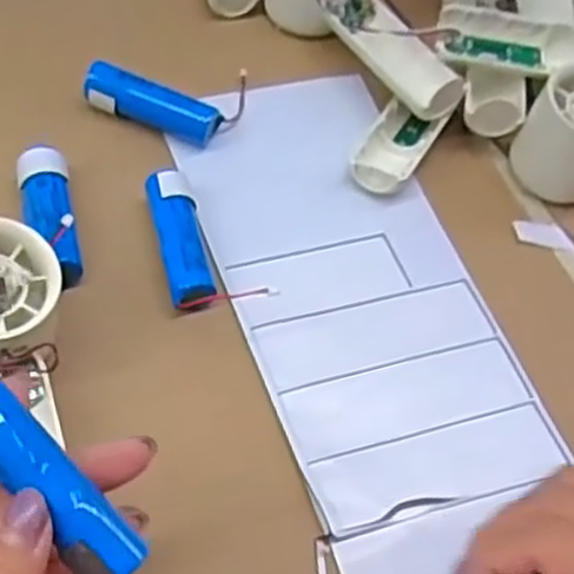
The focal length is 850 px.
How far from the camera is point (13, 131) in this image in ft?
1.513

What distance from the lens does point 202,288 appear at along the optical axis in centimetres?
40.5

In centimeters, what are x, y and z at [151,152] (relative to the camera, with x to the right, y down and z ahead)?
(-7.4, -7.1, 46.0)

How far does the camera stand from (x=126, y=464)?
269 millimetres

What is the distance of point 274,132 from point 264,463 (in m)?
0.199

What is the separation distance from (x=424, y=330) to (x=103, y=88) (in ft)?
0.694

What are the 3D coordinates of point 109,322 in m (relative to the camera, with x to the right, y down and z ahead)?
(-0.085, 0.017, 0.400)

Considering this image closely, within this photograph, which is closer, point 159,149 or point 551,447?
point 551,447

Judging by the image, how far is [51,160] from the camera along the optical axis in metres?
0.421

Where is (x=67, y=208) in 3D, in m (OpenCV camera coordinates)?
(-0.107, -0.038, 0.411)

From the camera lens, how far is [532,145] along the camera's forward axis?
1.622 feet

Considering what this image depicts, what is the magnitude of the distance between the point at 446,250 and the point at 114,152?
18.3 centimetres

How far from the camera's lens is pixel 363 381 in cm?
41.4

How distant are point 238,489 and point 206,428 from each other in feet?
0.105

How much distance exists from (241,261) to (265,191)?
0.161 ft

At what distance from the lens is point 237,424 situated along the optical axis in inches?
15.10

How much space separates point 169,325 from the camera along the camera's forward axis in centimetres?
40.5

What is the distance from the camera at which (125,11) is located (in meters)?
0.538

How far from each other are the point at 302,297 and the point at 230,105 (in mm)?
127
